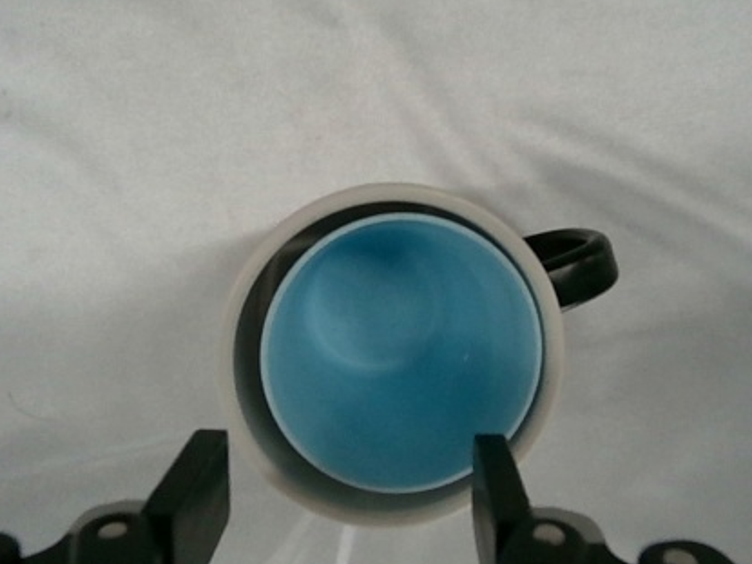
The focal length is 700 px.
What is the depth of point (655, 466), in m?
0.291
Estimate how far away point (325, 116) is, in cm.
26.9
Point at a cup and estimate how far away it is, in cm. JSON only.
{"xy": [397, 330], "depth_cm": 26.3}
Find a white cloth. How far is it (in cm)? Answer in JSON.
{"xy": [127, 17], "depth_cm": 25.9}
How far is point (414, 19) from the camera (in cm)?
27.1
